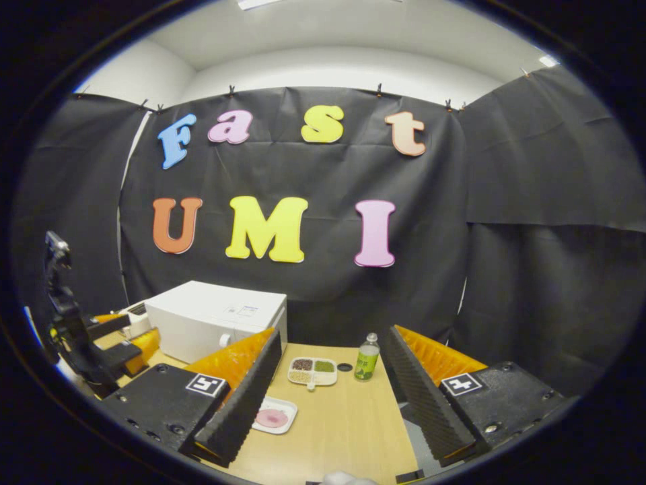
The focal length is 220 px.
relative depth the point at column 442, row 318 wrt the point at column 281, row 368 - 217 millimeters.
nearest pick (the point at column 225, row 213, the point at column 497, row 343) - The point at column 497, row 343.
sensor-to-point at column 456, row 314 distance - 816 millimeters.
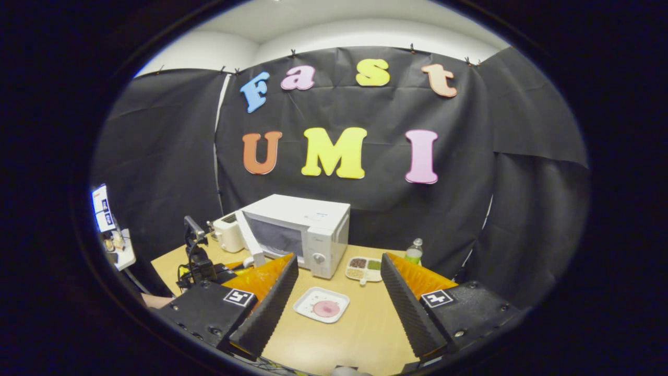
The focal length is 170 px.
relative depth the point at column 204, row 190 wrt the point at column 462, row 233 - 147 millimeters.
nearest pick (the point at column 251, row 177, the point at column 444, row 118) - The point at column 444, row 118.
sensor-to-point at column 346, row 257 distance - 712 millimeters.
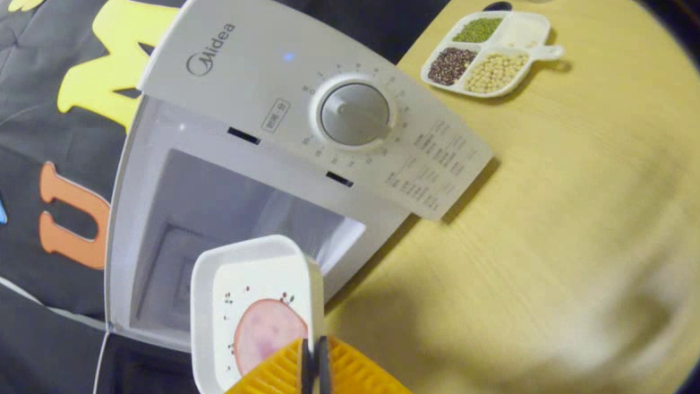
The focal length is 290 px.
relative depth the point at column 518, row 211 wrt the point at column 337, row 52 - 52 millimeters.
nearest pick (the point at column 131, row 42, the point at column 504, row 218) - The point at column 504, row 218.
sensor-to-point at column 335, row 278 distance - 283 millimeters.
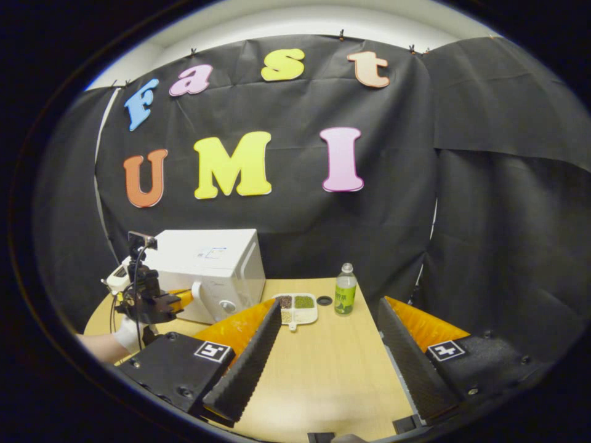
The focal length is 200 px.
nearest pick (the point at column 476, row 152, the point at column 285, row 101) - The point at column 476, row 152.
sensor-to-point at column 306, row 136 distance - 702 millimeters.
